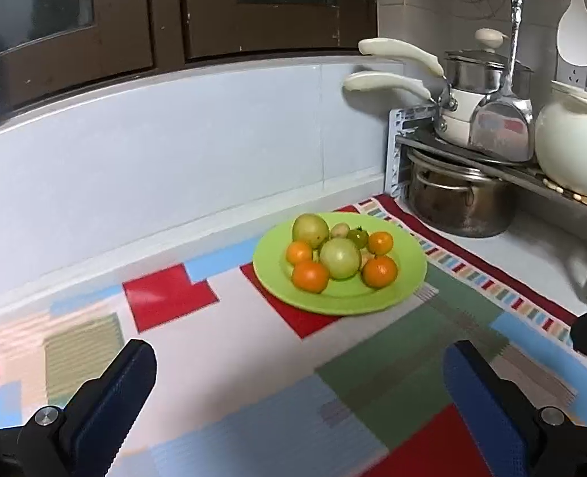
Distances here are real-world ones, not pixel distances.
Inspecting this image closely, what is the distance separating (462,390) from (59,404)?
359 mm

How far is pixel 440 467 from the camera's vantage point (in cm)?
21.2

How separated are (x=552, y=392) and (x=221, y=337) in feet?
1.15

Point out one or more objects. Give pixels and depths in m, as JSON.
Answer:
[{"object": "round green plate", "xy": [402, 292], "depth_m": 0.374}]

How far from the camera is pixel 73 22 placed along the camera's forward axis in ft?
1.01

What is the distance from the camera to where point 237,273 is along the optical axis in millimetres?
447

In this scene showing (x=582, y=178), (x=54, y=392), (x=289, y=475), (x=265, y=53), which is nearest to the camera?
(x=289, y=475)

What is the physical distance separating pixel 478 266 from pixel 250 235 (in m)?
0.33

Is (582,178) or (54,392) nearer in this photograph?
(54,392)

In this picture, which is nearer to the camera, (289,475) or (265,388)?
(289,475)

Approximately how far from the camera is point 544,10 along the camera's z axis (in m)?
0.39

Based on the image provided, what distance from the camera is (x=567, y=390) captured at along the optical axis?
24.3 centimetres

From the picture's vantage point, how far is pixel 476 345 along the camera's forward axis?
0.32 m

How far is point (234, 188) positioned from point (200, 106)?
4.90 inches

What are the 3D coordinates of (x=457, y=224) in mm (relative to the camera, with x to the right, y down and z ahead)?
(251, -23, 492)

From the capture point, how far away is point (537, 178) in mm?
379

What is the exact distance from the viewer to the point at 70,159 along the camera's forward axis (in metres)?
0.33

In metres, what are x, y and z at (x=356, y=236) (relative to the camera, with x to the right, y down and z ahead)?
(0.085, -0.003, 0.462)
